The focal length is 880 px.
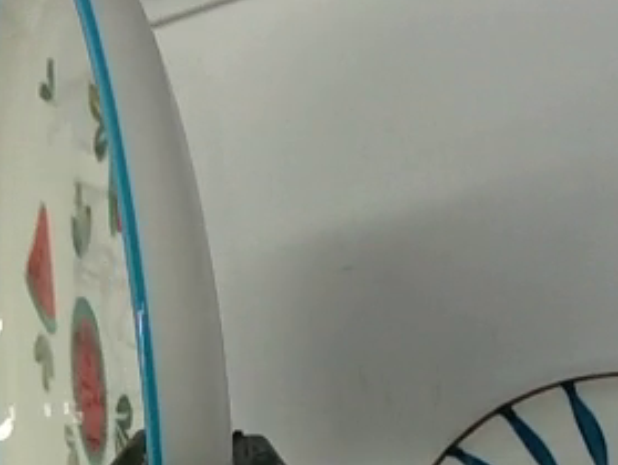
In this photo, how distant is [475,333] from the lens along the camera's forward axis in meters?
0.41

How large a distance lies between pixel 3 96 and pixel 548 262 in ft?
0.88

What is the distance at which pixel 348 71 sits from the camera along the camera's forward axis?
18.18 inches

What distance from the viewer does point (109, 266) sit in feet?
0.63

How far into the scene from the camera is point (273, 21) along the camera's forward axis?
1.580 feet

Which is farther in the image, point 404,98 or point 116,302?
point 404,98

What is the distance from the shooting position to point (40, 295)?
22.5 centimetres

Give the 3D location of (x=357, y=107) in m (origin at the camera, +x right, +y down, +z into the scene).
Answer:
(0.023, -0.062, 0.455)

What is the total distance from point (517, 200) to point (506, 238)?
0.062 ft

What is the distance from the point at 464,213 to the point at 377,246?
0.04 m

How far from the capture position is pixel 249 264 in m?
0.44

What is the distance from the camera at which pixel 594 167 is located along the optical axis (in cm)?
41.8

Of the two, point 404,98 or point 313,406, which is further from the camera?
point 404,98

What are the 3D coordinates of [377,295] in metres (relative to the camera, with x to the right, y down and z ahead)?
(0.032, 0.030, 0.421)

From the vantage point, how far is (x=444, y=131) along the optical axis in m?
0.44

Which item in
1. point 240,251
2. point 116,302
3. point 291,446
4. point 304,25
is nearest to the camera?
point 116,302

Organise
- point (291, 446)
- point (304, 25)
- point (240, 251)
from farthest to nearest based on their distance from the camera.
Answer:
point (304, 25)
point (240, 251)
point (291, 446)

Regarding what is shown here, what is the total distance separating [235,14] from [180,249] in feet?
1.29

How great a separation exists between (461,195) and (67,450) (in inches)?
10.20

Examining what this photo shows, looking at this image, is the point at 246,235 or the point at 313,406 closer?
the point at 313,406

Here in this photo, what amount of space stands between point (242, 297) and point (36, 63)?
0.24 m

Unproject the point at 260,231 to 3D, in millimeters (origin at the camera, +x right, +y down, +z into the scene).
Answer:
(-25, 0, 445)

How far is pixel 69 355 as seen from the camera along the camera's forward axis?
0.21m
